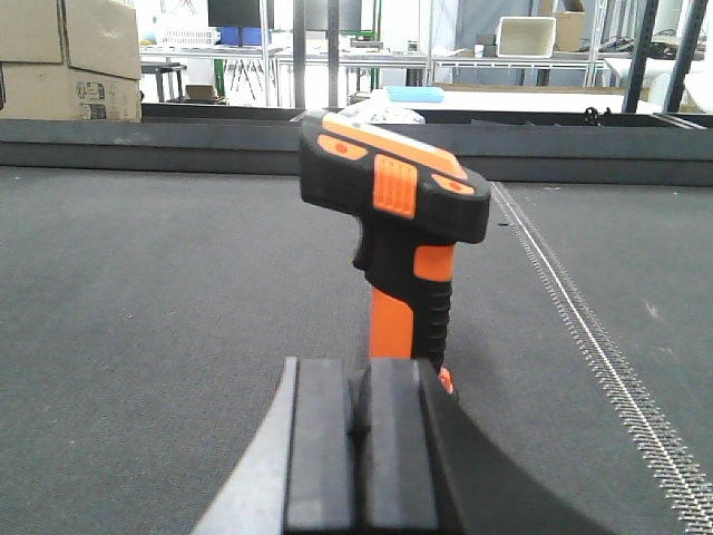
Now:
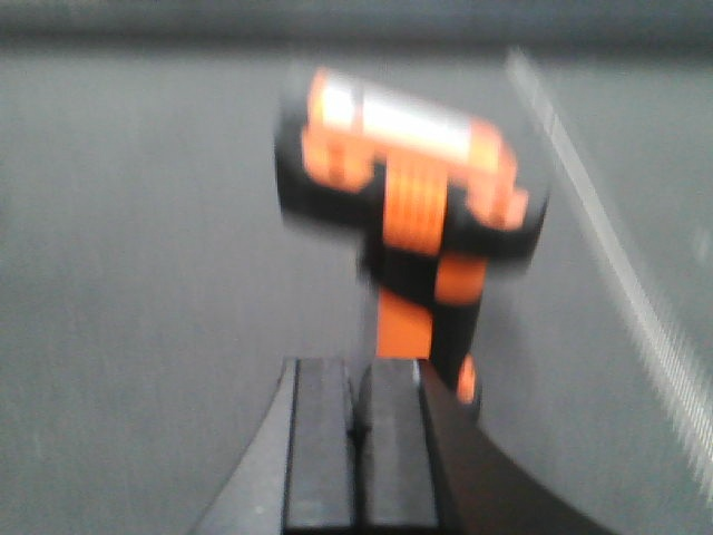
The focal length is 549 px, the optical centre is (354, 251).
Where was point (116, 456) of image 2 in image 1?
[143, 446]
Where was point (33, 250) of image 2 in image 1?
[76, 305]
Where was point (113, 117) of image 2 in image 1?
[147, 217]
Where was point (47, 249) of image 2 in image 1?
[87, 305]
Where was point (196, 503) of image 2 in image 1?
[212, 479]
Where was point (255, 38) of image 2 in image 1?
[271, 164]
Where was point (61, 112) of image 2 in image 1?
[103, 213]
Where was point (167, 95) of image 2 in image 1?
[194, 203]
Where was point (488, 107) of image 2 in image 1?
hidden
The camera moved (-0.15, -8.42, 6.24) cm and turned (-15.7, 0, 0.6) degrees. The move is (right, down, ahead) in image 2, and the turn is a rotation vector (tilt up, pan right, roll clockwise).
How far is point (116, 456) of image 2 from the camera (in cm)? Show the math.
Match in image 1: (143, 446)
Lens distortion: small
Corrected for the turn = (143, 446) rotated by (15.7, 0, -0.6) degrees = (156, 290)
Shift in y = 290 − 456 = -166 px
Pixels from centre = 290 − 251 = 39 px
Depth = (focal length × move down − pixels from centre × move ahead) ÷ shift = (549 × (-8.42) − 39 × 6.24) ÷ (-166) = (-4622.58 − 243.36) ÷ (-166) = -4865.94 ÷ (-166) = 29.3 cm
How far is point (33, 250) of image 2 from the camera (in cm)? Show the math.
Match in image 1: (76, 305)
Lens distortion: small
Corrected for the turn = (76, 305) rotated by (15.7, 0, -0.6) degrees = (73, 156)
Shift in y = 156 − 250 = -94 px
Pixels from centre = 156 − 251 = -95 px
Depth = (focal length × move down − pixels from centre × move ahead) ÷ shift = (549 × (-8.42) − (-95) × 6.24) ÷ (-94) = (-4622.58 − (-592.8)) ÷ (-94) = -4029.78 ÷ (-94) = 42.9 cm
